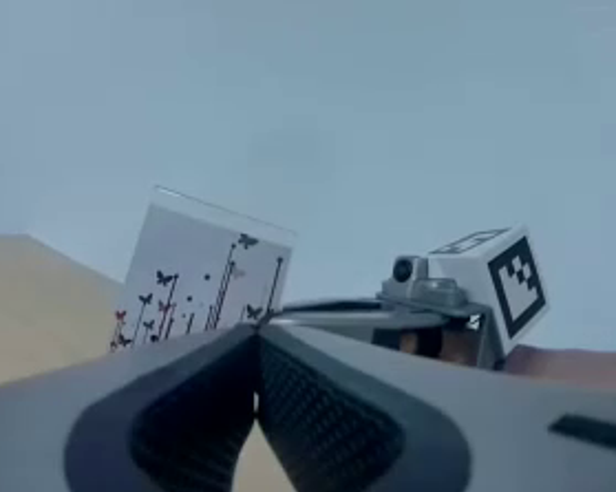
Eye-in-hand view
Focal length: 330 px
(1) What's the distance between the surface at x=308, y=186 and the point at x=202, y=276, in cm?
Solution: ~67.1 cm
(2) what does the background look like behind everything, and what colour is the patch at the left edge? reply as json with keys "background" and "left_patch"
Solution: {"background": "plain pale blue-grey", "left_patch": "tan"}
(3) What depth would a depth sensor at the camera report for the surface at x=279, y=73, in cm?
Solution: About 79.6 cm from the camera.
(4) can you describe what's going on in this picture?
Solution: a gripper with dark textured pads reaches in from the bottom of the view. beyond it there's a pale flat item printed with butterflies and thin stems, and to the right a small camera-like device next to a white block with a black-and-white square marker. the background is a plain pale blue-grey.
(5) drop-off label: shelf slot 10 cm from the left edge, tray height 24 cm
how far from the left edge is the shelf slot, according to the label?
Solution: 10 cm
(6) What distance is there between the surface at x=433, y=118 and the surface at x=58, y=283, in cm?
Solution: The distance is about 103.8 cm.
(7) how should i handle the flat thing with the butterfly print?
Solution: hold it gently by the edges
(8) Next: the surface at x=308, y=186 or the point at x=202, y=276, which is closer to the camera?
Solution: The nearer one is the point at x=202, y=276.
